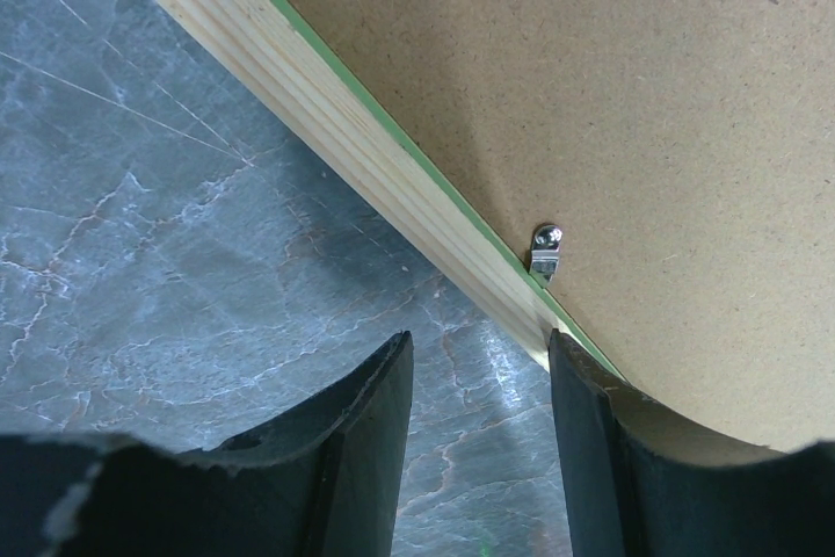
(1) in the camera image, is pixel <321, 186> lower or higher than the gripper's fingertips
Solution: Higher.
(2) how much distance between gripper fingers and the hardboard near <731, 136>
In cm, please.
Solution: 8.7 centimeters.
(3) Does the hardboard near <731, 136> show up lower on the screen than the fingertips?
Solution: No.
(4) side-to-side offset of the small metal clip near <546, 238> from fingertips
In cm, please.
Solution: Right by 1.8 centimeters.
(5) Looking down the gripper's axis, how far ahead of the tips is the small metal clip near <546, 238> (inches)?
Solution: 0.6 inches.
